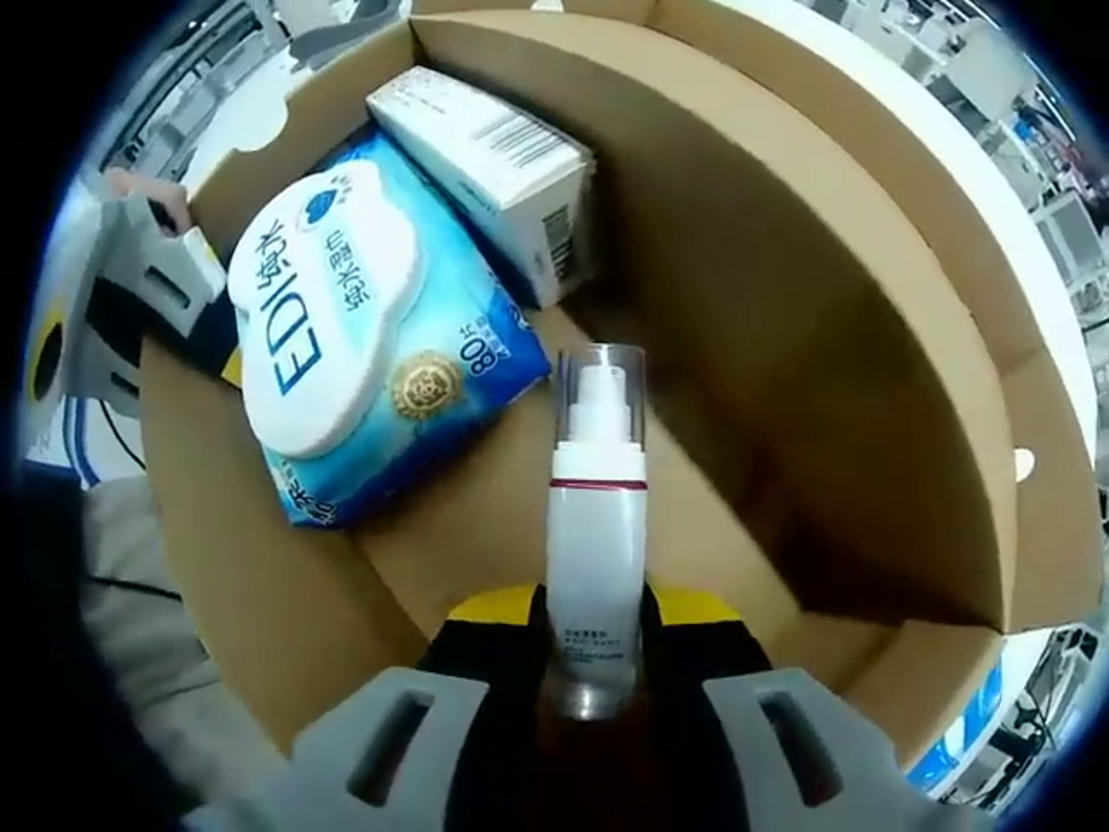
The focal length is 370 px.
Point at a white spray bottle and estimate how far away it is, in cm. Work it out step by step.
Location: (598, 467)
Opposite edges: (547, 530), (644, 533)
Size in the image = √((644 - 547)² + (533 - 530)²) = 97 px
Actual size ≈ 2.8 cm
Depth = focal length · actual size / size in the image = 370 · 2.8 / 97 = 10.7 cm
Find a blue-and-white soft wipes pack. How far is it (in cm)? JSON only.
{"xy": [387, 345], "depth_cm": 7.7}
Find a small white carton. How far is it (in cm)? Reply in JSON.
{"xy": [513, 174], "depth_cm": 7.2}
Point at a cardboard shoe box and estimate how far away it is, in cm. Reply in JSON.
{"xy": [837, 493], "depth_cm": 8.4}
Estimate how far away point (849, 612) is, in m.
0.09
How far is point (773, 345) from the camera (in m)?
0.07
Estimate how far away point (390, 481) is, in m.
0.10
